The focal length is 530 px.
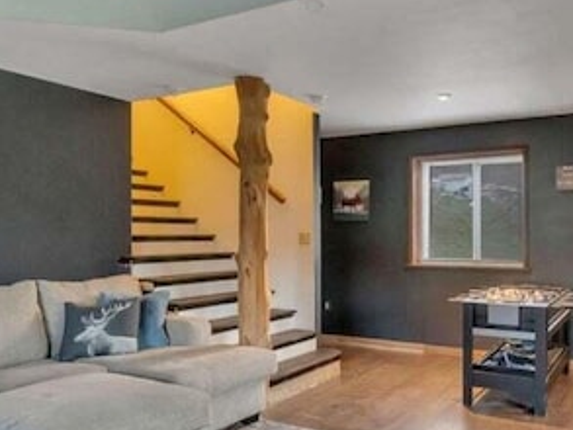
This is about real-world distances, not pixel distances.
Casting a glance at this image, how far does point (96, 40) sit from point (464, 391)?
10.5 feet

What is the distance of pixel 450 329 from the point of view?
5.10 m

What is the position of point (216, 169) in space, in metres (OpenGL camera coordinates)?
(-0.67, 0.45, -5.56)

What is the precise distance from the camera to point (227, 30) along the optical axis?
2875 millimetres

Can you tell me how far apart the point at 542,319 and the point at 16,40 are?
3.55 m

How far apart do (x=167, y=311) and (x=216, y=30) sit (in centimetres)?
197

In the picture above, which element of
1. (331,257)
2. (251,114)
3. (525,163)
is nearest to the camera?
(251,114)

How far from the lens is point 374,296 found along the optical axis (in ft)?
18.4

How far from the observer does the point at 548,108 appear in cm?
435

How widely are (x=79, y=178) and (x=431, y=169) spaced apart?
3.27m

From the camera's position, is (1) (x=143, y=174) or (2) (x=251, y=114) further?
(1) (x=143, y=174)

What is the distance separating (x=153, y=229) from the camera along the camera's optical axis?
5338 mm

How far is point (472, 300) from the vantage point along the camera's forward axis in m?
3.52

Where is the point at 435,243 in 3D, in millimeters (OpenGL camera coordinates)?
(1571, -298, -5390)

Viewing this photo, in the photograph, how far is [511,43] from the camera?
2864 millimetres

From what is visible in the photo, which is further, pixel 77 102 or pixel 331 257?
pixel 331 257

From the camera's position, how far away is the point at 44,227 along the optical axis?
4.01 meters

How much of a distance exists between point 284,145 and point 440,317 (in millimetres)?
2297

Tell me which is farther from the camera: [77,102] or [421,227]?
[421,227]

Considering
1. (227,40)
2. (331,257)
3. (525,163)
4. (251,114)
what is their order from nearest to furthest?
1. (227,40)
2. (251,114)
3. (525,163)
4. (331,257)

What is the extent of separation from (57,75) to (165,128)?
6.97 ft

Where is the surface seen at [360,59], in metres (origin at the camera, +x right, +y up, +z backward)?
(0.47, 0.94, -3.26)

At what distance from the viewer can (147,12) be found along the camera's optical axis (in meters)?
2.94
